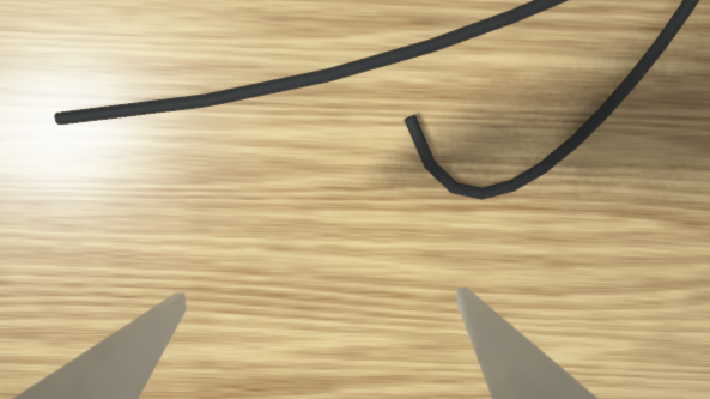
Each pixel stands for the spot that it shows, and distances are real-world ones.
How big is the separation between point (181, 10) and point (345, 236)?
0.433 ft

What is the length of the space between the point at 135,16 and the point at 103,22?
1.5 cm

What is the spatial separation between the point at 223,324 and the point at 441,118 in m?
0.157

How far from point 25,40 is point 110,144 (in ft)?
0.191

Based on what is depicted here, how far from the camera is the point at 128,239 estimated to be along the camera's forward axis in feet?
0.843

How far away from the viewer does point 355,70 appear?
9.06 inches

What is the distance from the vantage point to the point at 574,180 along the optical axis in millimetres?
253

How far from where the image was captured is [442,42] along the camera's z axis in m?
0.228

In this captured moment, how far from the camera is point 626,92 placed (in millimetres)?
236

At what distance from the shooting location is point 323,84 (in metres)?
0.238

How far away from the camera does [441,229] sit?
259 mm

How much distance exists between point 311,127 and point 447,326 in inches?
5.10

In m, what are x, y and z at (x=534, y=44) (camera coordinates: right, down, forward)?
(0.084, -0.072, 0.235)

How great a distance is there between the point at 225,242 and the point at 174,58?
0.093m

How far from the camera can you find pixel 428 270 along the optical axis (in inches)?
10.45

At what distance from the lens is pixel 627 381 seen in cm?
28.7

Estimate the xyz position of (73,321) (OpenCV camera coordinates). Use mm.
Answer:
(-150, 65, 269)

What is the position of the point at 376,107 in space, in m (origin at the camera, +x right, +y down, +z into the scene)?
(0.010, -0.044, 0.241)
